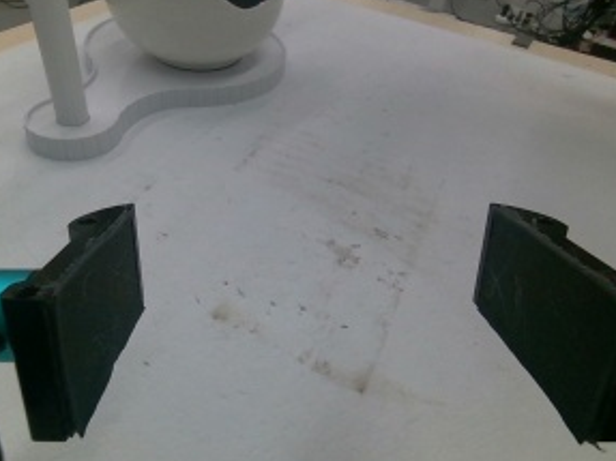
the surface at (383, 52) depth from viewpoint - 47 cm
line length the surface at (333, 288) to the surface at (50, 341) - 18 cm
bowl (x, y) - (189, 24)
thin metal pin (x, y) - thin metal pin not found
